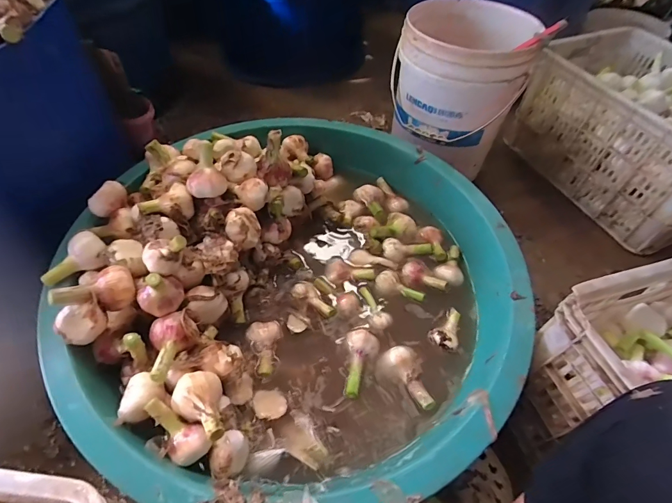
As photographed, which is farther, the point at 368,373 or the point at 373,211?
the point at 373,211

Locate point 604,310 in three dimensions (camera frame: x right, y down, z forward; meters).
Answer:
(0.403, 0.089, 0.579)

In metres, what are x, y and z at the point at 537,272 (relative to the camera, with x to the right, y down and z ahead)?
(0.501, 0.053, 0.956)

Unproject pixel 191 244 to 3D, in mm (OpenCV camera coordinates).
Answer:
(-230, -11, 598)

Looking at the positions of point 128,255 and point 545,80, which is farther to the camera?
point 545,80

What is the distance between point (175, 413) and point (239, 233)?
0.26 m

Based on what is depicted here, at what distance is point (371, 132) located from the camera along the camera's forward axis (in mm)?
882

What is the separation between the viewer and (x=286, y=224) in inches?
27.74

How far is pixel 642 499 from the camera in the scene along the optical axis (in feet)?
1.04

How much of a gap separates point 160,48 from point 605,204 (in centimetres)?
136.6

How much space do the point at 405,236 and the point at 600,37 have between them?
0.98 m

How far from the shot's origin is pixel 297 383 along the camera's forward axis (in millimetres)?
581

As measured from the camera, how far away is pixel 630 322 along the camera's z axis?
0.59m

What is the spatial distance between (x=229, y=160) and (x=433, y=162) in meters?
0.43

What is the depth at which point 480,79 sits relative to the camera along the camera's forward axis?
84.8cm

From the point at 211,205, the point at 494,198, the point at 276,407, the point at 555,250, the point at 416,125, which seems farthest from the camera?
the point at 494,198

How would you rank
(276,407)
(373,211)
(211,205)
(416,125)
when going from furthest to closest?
(416,125) > (373,211) > (211,205) > (276,407)

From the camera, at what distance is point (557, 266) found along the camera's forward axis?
1071 mm

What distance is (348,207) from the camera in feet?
2.72

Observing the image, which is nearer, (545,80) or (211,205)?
(211,205)

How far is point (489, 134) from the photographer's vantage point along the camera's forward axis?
3.302ft

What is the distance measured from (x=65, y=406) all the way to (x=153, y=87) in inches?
40.69

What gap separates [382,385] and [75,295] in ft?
1.48
